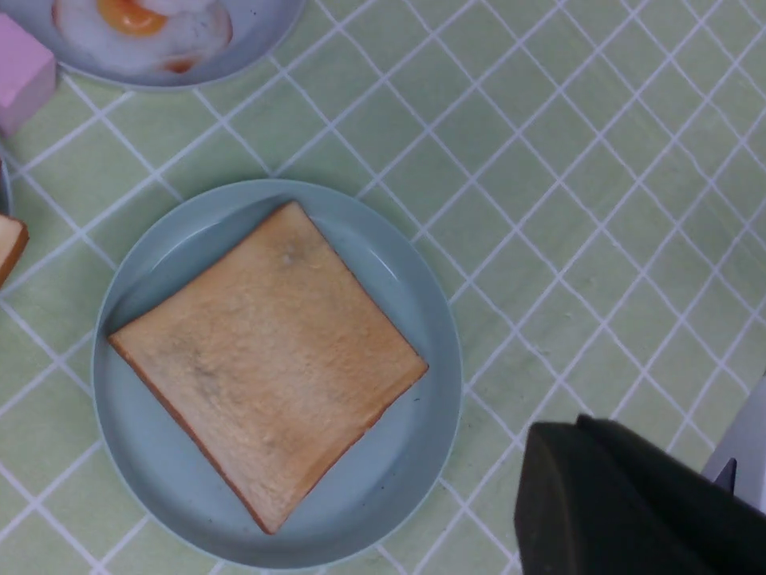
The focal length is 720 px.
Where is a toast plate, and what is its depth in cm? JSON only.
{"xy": [375, 485], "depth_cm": 36.3}
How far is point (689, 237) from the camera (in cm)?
47.0
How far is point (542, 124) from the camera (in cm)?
45.1
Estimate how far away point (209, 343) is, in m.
0.331
